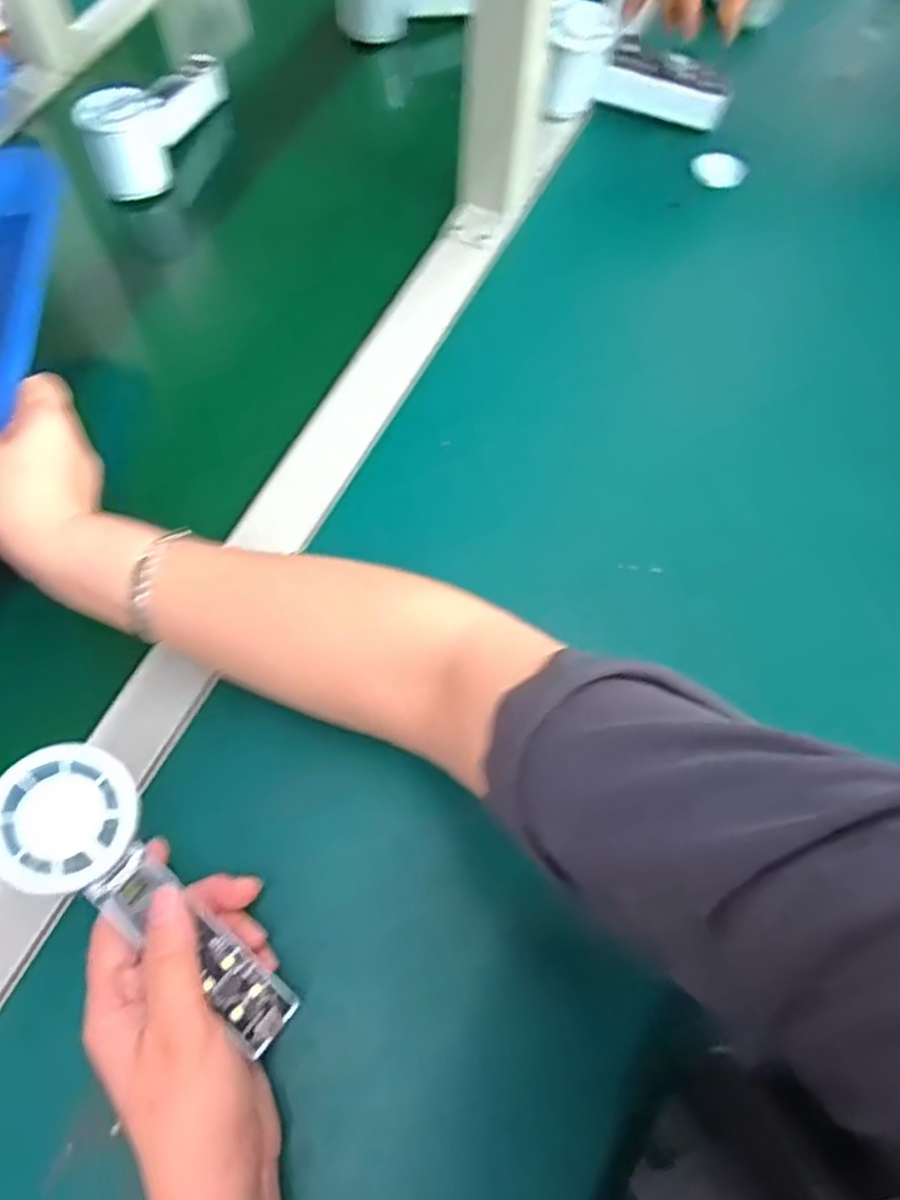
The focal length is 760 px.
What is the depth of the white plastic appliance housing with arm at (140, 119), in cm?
60.9
